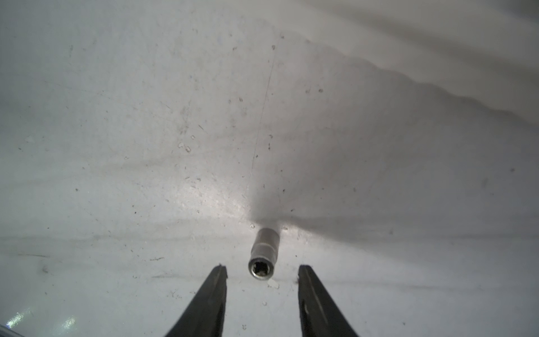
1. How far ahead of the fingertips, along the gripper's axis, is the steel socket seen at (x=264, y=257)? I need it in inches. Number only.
0.3
